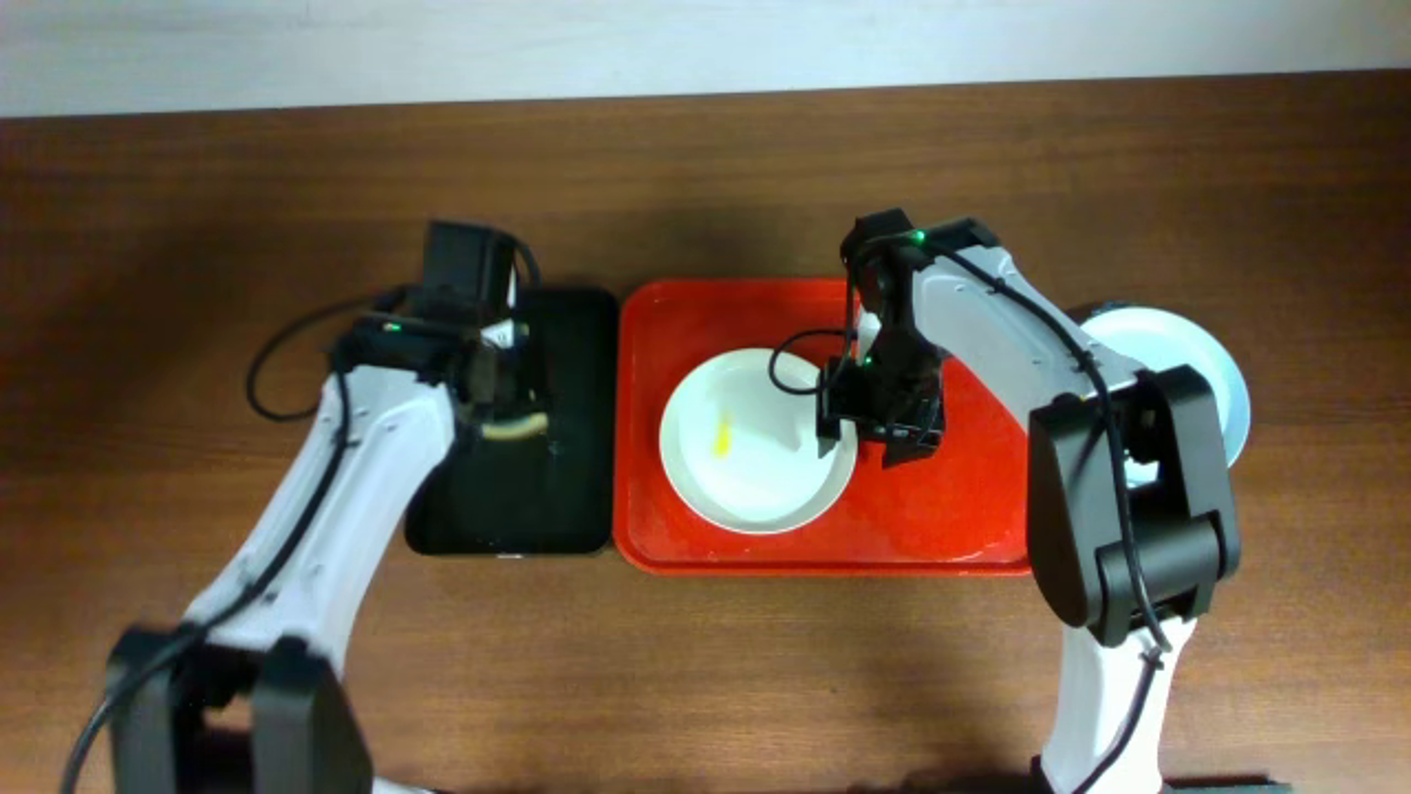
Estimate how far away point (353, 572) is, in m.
0.485
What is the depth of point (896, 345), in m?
0.767
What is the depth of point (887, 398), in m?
0.806
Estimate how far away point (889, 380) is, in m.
0.792
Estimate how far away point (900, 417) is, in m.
0.823
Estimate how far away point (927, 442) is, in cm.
84.7
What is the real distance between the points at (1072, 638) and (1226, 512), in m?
0.120
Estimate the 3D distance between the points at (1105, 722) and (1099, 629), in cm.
9.3
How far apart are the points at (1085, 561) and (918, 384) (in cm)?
29.1
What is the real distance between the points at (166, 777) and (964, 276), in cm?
51.4
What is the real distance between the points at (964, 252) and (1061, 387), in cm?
16.3
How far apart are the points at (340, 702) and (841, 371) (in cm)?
51.8
